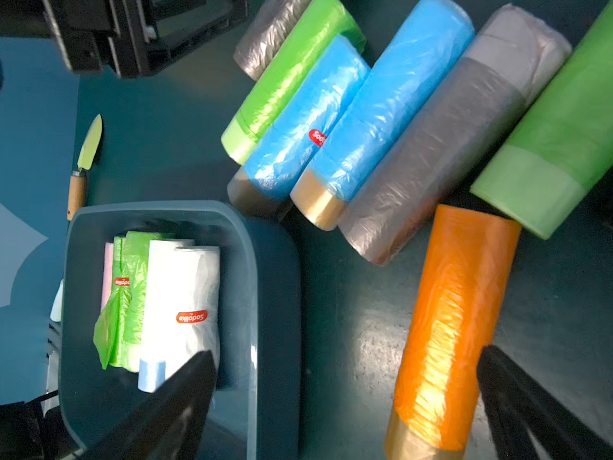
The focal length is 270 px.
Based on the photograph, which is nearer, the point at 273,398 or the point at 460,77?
the point at 460,77

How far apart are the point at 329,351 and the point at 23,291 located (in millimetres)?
713

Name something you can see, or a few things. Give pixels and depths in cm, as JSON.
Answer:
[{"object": "orange roll", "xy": [453, 322], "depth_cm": 13.7}]

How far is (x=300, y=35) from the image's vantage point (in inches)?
8.08

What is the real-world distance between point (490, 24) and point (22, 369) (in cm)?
94.1

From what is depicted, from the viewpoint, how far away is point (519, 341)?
5.96 inches

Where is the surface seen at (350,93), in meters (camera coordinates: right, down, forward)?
(0.033, -0.092, 0.186)

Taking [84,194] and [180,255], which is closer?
[180,255]

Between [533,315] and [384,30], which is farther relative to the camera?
[384,30]

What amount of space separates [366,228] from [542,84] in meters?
0.115

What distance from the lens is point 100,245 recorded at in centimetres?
40.6

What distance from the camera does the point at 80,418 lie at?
36.5cm

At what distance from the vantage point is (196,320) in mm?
280

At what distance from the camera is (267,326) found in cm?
18.8

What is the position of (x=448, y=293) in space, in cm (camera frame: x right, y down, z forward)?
(7.8, 3.2, 13.9)

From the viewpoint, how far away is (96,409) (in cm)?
37.9

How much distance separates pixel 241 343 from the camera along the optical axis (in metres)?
0.293

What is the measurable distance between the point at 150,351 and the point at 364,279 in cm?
24.3
